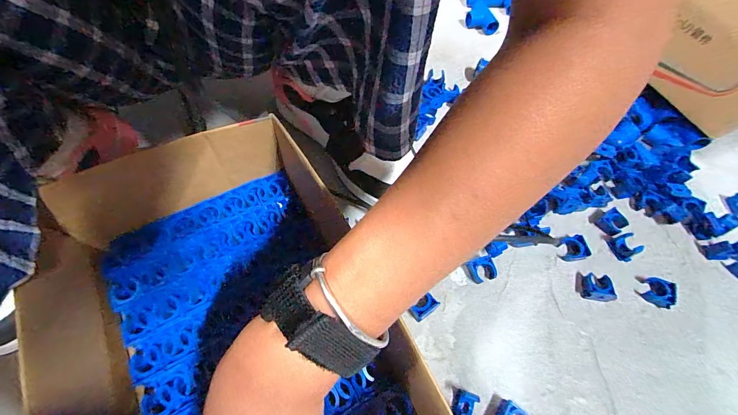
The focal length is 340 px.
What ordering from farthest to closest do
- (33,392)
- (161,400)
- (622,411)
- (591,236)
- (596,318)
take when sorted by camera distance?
(591,236), (596,318), (622,411), (161,400), (33,392)

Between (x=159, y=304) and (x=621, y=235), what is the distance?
50.1 cm

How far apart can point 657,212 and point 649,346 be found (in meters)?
0.170

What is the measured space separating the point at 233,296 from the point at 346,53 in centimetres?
24.0

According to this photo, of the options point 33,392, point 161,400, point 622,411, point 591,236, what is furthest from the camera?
point 591,236

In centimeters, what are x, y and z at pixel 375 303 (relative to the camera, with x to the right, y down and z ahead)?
(0.3, 4.5, 16.0)

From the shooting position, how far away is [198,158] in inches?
12.84

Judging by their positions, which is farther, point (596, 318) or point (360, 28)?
point (596, 318)

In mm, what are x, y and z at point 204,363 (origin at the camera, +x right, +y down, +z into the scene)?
(-142, 134, 296)

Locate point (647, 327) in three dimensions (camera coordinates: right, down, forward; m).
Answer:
(0.299, 0.129, 0.369)

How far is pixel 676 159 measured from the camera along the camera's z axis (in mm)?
433

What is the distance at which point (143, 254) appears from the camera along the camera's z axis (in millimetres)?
337

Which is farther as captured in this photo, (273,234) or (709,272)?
(709,272)

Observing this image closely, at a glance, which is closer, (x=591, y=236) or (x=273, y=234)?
(x=273, y=234)

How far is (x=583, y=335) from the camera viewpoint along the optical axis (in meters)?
0.358

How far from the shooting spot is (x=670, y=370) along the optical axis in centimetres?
34.8

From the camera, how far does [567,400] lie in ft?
1.075

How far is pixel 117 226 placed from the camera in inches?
13.23

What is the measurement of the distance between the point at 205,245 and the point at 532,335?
0.347 meters

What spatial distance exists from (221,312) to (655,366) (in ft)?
1.421

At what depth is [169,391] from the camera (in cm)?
28.5

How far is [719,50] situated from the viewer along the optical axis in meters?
0.409

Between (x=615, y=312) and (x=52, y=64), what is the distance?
0.557m
